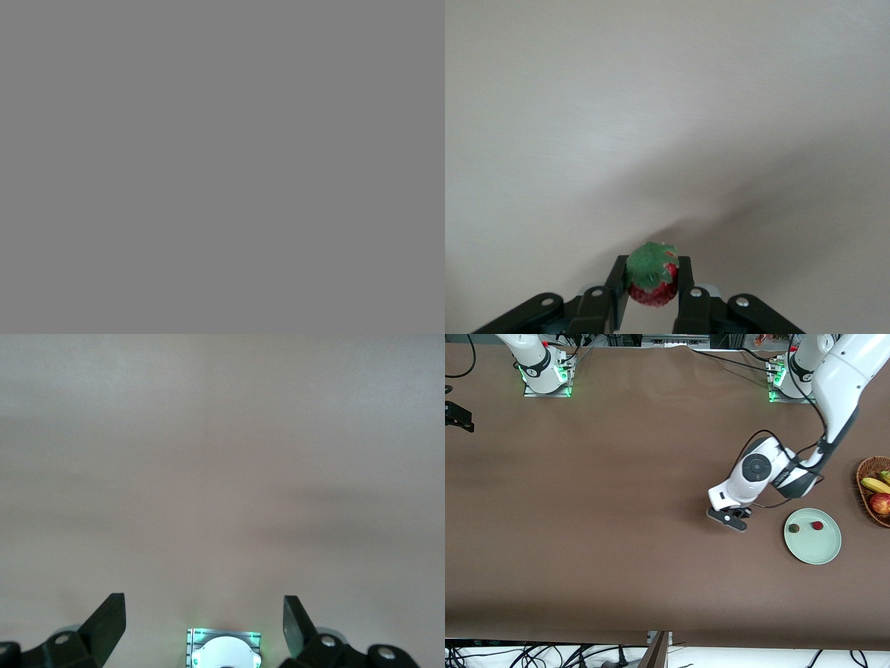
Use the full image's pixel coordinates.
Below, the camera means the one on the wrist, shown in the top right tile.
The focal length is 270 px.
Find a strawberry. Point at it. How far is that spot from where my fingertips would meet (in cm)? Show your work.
Where the fingertips would meet: pixel (652, 272), depth ≈ 16.4 cm
Strawberry: pixel (652, 282), depth ≈ 13.9 cm
Forward = object depth - fingertip depth = 13.9 - 16.4 = -2.5 cm
Right of the fingertips ≈ 0.1 cm
Down from the fingertips ≈ -0.4 cm
Total distance = √(forward² + right² + down²) = √((-2.5)² + 0.1² + (-0.4)²) = 2.5 cm
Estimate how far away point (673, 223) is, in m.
0.21
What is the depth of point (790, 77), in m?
0.20
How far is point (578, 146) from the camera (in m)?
0.21
